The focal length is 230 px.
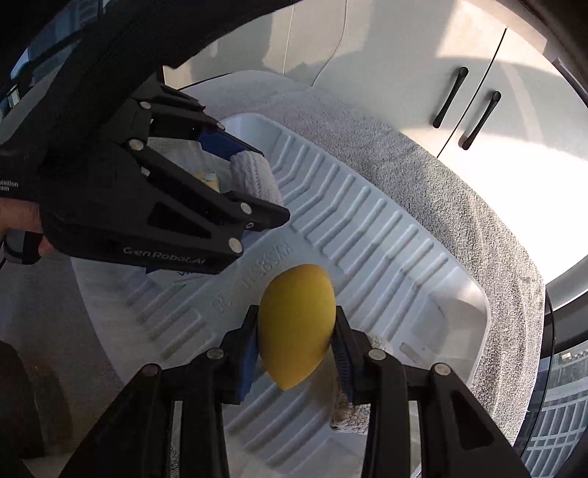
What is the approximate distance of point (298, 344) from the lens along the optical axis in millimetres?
91

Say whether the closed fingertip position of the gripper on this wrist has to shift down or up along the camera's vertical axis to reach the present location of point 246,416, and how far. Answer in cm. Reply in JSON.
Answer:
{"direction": "down", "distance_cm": 5.3}

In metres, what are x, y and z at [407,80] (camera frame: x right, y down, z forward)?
(0.192, -0.296, 0.260)

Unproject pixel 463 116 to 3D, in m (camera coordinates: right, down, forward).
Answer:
(0.276, -0.226, 0.236)

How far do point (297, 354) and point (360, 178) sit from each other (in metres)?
0.13

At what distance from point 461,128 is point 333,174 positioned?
0.30 metres

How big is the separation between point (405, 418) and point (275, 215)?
0.12 m

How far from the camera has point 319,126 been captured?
24.2 cm

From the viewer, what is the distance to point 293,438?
3.80 inches

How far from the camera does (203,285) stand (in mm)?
134

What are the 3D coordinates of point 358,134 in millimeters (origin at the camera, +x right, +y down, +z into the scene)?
(81, -153, 248)

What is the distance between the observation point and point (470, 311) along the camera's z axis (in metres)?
0.13

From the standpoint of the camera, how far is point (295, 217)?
0.17 m

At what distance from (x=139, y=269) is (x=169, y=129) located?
0.313 ft

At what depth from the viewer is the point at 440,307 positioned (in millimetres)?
146

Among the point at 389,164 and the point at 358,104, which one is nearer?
the point at 389,164

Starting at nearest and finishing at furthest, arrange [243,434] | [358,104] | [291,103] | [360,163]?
1. [243,434]
2. [360,163]
3. [291,103]
4. [358,104]

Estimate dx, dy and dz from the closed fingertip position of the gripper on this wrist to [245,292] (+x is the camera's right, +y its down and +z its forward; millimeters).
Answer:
(-31, -14, 7)

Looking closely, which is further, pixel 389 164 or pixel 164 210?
pixel 389 164

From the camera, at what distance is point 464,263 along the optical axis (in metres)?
0.17

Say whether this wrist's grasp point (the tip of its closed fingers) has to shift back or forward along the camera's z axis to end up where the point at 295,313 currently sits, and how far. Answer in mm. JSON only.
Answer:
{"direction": "back", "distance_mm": 35}

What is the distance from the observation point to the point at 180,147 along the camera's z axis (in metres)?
0.15

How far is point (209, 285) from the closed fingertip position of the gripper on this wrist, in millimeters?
58

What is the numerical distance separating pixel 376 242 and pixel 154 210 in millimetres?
148

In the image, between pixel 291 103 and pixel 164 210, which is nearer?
pixel 164 210

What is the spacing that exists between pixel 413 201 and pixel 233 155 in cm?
17.4

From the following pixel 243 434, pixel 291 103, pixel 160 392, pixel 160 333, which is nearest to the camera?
pixel 160 392
